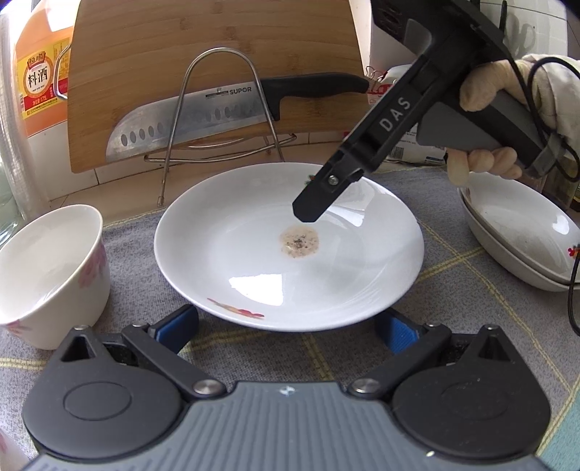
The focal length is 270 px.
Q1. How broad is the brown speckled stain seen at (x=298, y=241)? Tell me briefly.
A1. Around 2.9 cm, I'd say.

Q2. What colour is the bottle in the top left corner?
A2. The bottle is orange.

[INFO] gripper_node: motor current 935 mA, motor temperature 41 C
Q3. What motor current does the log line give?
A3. 935 mA

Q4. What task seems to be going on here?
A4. A white dish seems to be being picked up or moved with a gripper.

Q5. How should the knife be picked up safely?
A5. By the handle, away from the blade.

